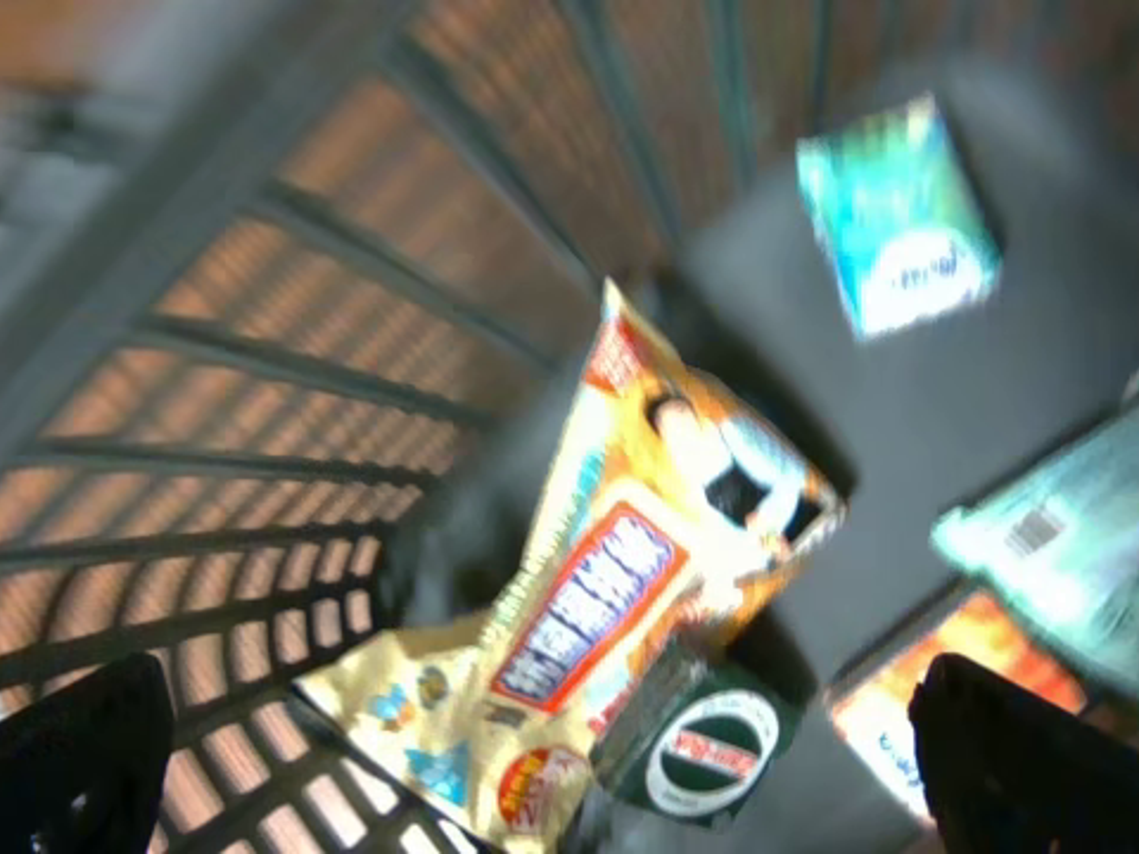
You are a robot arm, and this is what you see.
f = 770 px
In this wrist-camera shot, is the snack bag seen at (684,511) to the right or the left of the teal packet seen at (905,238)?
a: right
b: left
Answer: b: left
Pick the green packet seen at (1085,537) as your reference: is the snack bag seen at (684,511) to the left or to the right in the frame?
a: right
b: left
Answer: b: left
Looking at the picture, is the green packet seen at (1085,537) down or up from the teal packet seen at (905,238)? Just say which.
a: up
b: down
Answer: b: down
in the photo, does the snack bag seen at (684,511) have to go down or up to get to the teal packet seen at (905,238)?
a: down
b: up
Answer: b: up
